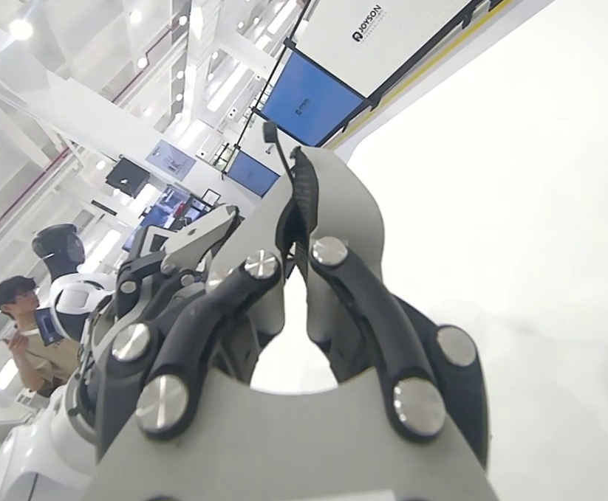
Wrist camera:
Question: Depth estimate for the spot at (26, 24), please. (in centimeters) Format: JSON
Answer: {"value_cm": 257.7}

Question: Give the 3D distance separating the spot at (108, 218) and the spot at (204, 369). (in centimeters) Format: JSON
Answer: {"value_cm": 587.4}

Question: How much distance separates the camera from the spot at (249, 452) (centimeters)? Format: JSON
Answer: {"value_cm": 6.5}

